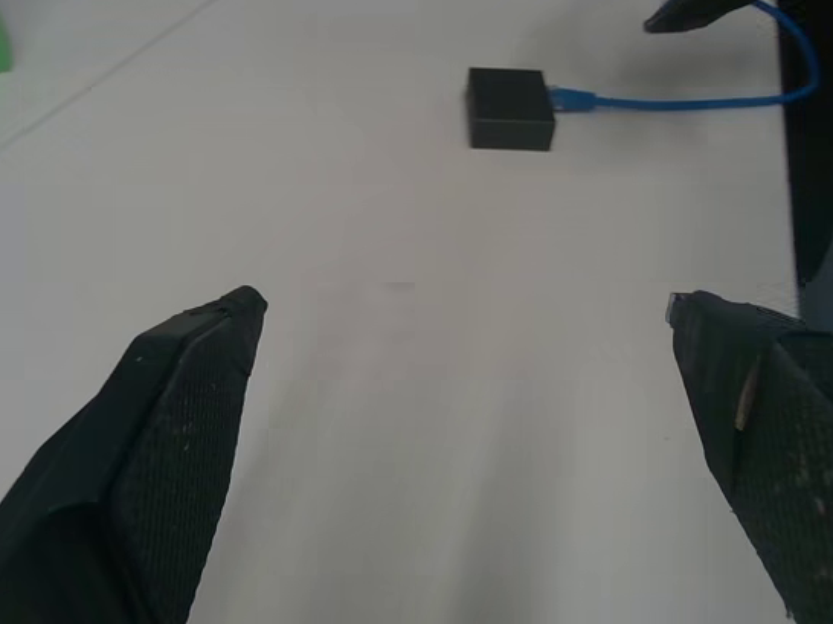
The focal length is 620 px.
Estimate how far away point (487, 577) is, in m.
0.17
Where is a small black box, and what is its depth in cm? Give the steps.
Location: (508, 101)
Edge pixels: (467, 107), (552, 111)
Span in pixels = √((552 − 467)² + (111 − 107)²) = 85 px
Actual span ≈ 4.4 cm
Depth = focal length × actual span / span in pixels = 620 × 4.4 / 85 = 32.1 cm
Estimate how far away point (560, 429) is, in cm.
20.8
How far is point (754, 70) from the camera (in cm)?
37.9
